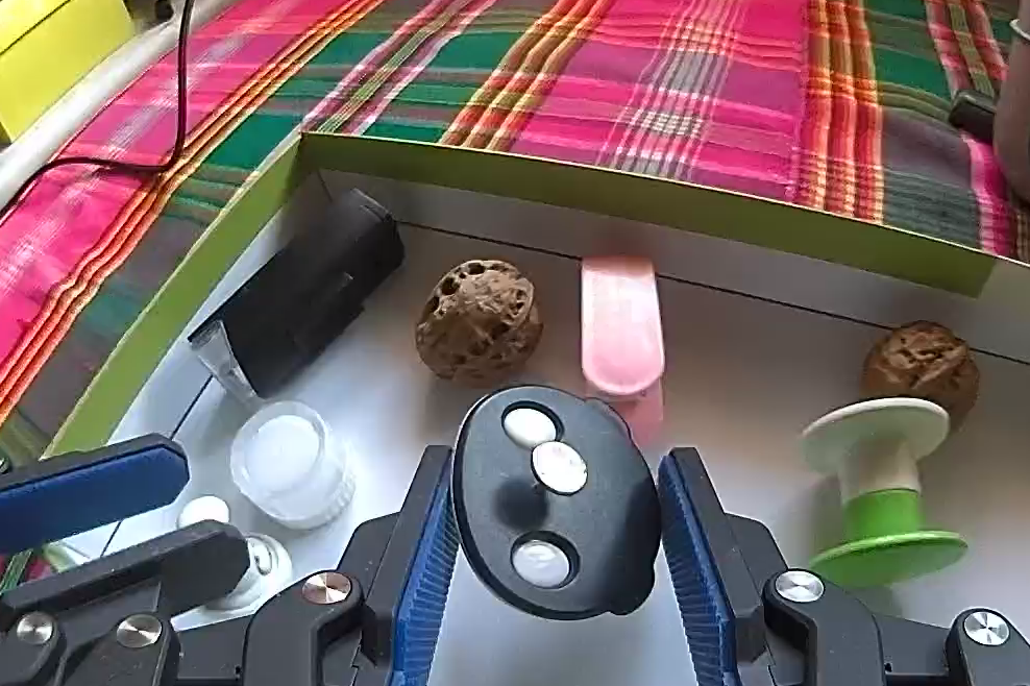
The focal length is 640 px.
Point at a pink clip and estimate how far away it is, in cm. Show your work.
Position in the image: (619, 289)
Edges: (581, 350), (664, 348)
Size in pixels = sqrt((664 - 581)**2 + (350 - 348)**2) = 83 px
True size ~ 1.8 cm
Distance from the camera = focal length * true size / size in pixels = 640 * 1.8 / 83 = 13.9 cm
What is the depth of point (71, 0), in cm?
33.6
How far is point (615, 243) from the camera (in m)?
0.174
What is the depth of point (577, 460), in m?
0.115
